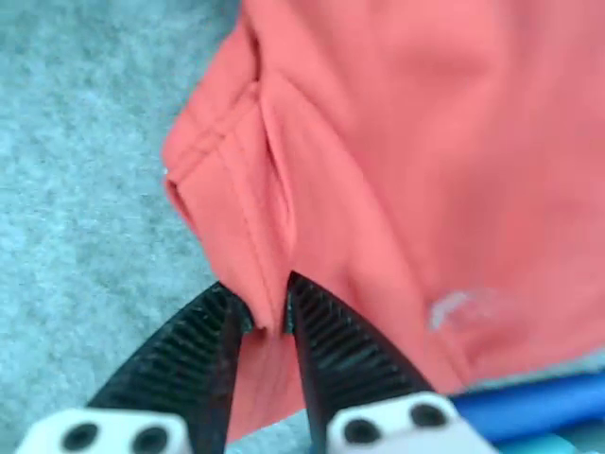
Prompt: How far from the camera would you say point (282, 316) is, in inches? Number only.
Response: 5.1

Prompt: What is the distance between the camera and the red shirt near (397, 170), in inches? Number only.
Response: 5.4

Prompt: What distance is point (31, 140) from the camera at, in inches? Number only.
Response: 5.3

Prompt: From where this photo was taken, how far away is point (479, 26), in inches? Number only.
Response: 4.7

